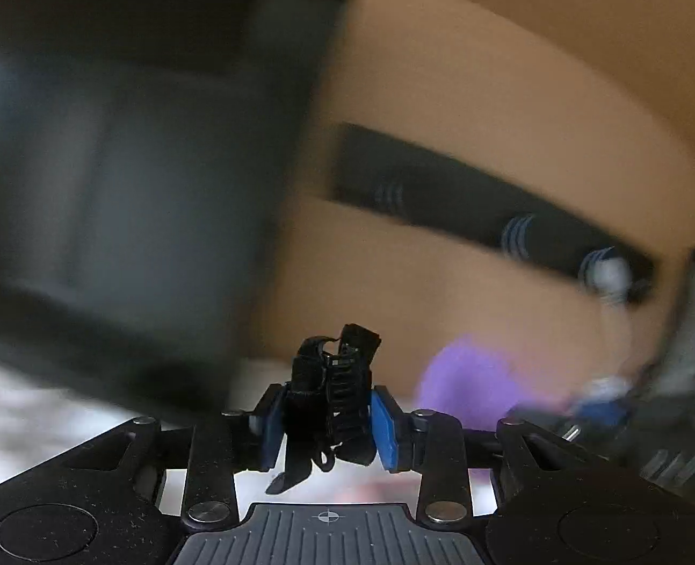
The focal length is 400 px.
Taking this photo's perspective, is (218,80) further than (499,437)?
Yes

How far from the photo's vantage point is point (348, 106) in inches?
15.63

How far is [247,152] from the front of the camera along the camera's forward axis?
276 mm

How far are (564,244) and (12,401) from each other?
0.654m

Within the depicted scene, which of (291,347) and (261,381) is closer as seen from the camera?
(261,381)

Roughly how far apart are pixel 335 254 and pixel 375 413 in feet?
1.032

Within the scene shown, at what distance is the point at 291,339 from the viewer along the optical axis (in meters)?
0.446

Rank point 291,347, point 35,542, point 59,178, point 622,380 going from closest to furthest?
point 35,542
point 59,178
point 291,347
point 622,380

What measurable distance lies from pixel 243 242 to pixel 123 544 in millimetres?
254

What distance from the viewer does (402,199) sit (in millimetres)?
412

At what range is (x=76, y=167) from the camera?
259 mm

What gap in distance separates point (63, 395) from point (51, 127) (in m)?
0.270

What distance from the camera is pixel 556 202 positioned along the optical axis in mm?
443

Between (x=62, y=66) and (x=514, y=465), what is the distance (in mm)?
397

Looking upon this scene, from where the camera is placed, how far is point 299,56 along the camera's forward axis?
0.897 feet

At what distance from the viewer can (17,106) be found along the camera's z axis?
0.239m

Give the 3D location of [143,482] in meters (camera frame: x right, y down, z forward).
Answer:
(-0.041, 0.040, 0.066)

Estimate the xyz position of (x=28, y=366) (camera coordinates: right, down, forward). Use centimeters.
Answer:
(-29.9, 7.6, 28.1)

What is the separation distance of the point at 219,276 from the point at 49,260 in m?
0.157

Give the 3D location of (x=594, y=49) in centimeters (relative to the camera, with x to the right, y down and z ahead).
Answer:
(34.3, -32.3, 40.3)

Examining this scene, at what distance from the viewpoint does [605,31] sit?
1.204 feet

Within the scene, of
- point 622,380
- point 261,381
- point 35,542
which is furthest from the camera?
point 622,380

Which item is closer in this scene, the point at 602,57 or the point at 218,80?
the point at 218,80
